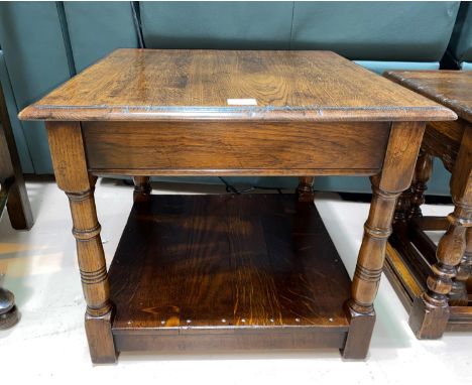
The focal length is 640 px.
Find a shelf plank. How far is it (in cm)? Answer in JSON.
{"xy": [228, 271], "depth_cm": 116.4}
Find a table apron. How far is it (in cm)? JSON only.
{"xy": [235, 146], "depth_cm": 90.1}
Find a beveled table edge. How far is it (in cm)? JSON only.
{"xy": [236, 113], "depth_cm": 86.3}
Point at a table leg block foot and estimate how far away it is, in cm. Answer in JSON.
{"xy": [358, 335], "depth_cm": 105.4}
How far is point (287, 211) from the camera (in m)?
1.372
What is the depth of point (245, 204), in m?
1.397
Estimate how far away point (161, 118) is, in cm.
85.8
